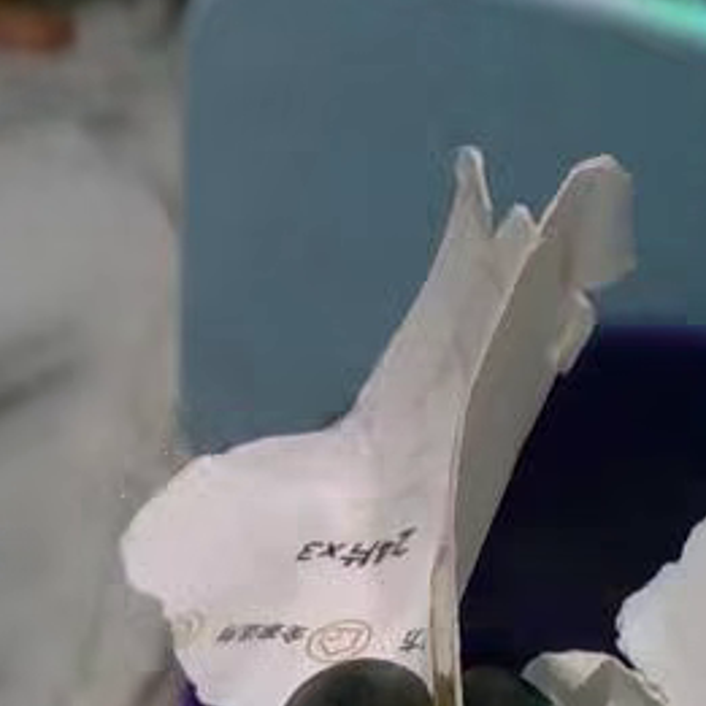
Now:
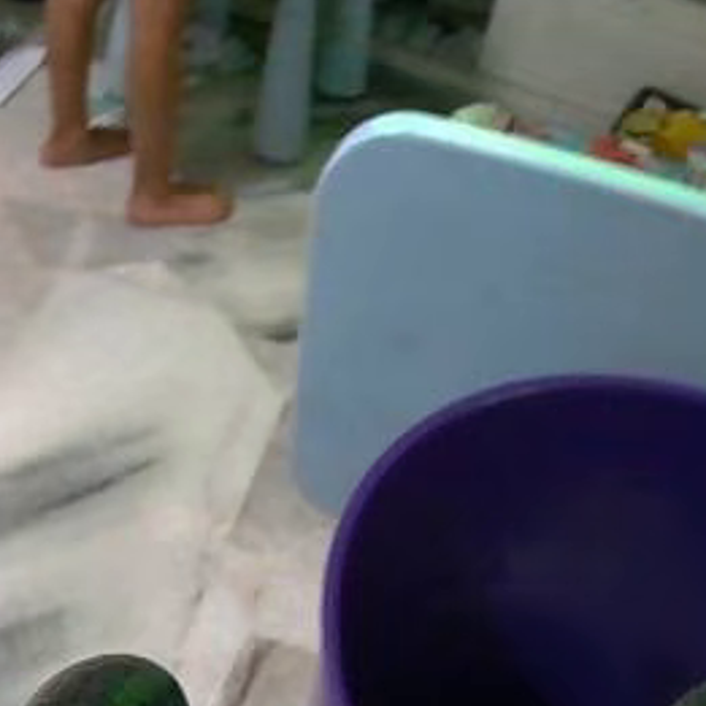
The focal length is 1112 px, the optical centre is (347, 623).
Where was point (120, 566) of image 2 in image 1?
[33, 498]
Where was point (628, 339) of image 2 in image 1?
[644, 266]
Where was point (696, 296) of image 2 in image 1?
out of view
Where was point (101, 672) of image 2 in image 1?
on the gripper
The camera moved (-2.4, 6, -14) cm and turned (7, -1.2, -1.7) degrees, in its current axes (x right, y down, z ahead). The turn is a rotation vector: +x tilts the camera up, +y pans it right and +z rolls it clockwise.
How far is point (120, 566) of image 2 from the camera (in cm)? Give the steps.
In image 1: (33, 498)
Lens distortion: small
Without the rotation = (33, 498) rotated by (-7, 1.2, 1.7) degrees = (62, 626)
Disparity in y = 626 - 566 = 60 px
Pixels from centre = 626 - 623 = 3 px
Depth = (focal length * move down - pixels from centre * move ahead) / disparity = (1112 * 6 - 3 * (-14)) / 60 = (6672 - (-42)) / 60 = 6714 / 60 = 111.9 cm
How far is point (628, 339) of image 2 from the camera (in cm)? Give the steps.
In image 1: (644, 266)
Lens distortion: small
Without the rotation = (644, 266) rotated by (-7, 1.2, 1.7) degrees = (668, 418)
Disparity in y = 418 - 339 = 79 px
Pixels from centre = 418 - 623 = -205 px
Depth = (focal length * move down - pixels from centre * move ahead) / disparity = (1112 * 6 - (-205) * (-14)) / 79 = (6672 - 2870) / 79 = 3802 / 79 = 48.1 cm
